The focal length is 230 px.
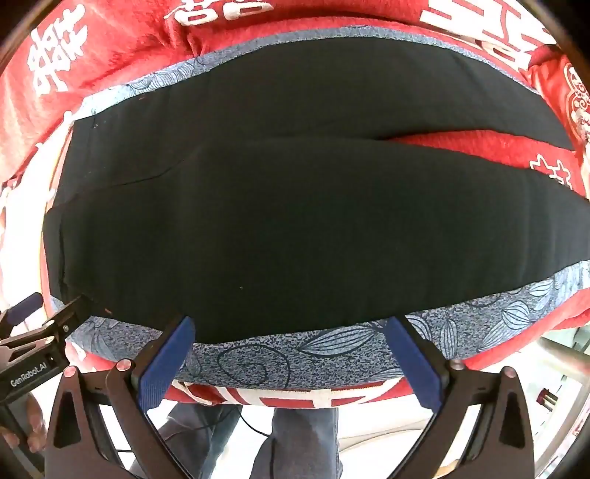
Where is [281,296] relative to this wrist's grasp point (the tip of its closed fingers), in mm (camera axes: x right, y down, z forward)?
(-6, -12, -14)

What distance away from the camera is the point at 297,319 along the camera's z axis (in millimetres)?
114

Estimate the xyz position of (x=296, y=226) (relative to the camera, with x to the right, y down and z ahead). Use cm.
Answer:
(0.3, -1.2, 11.7)

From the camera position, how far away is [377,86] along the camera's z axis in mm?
133

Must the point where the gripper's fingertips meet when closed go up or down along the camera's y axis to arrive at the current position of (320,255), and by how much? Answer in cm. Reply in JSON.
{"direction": "up", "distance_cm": 3.3}

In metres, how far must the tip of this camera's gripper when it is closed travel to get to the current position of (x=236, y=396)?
0.098

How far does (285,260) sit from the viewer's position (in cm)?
11.6

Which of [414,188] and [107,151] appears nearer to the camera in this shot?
[414,188]

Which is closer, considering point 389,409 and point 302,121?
point 302,121

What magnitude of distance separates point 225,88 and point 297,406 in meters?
0.280

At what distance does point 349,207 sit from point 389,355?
0.286ft

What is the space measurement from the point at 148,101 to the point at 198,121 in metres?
0.093

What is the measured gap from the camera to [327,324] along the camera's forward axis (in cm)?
11.2

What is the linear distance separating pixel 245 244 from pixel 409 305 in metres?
0.096

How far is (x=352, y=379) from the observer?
0.120 m

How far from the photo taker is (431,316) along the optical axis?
0.109 meters

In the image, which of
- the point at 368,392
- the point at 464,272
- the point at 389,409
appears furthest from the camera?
the point at 389,409

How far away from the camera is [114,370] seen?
5.4 centimetres

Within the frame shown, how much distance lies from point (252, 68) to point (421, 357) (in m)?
0.237

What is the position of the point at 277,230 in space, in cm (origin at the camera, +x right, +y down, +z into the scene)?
(-0.7, -1.0, 11.8)

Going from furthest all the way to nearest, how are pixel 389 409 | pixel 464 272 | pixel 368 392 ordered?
pixel 389 409 > pixel 368 392 > pixel 464 272

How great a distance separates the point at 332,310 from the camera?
0.366ft

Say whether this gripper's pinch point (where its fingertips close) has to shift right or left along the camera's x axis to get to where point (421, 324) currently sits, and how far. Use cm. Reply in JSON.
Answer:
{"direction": "right", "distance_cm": 7.4}

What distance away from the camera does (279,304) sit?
115 mm

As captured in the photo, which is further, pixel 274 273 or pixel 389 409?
pixel 389 409

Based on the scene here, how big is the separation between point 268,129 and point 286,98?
0.032 metres

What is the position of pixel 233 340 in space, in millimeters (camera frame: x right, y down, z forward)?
(-32, 51, 119)
